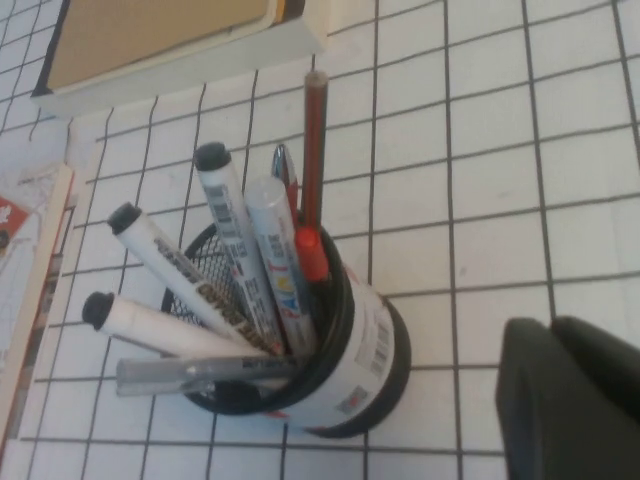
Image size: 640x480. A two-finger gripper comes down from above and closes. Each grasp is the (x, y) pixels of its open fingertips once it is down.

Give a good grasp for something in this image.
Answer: [[164, 416], [187, 215]]

